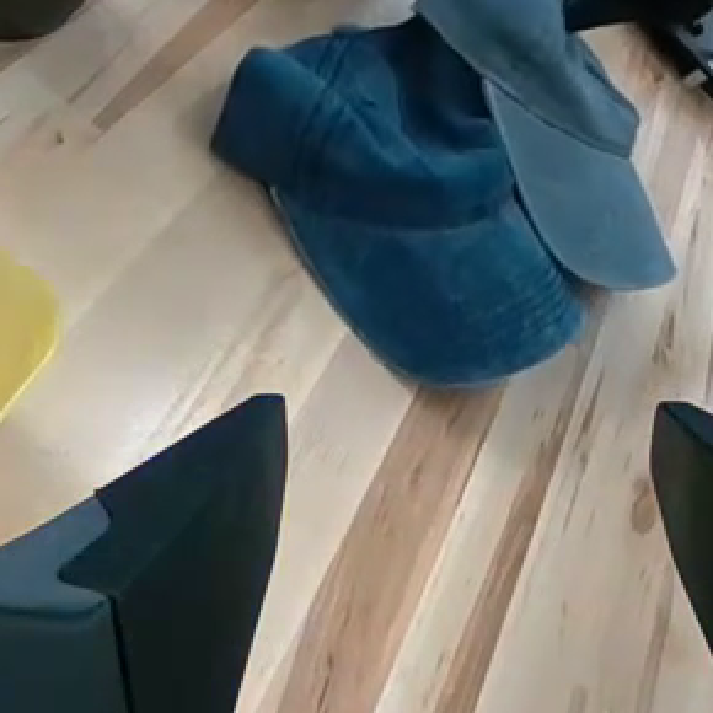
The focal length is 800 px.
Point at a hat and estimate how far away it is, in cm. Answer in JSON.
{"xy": [355, 124], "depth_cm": 34.7}
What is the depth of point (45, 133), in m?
0.32
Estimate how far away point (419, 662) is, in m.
0.33
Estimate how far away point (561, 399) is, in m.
0.44
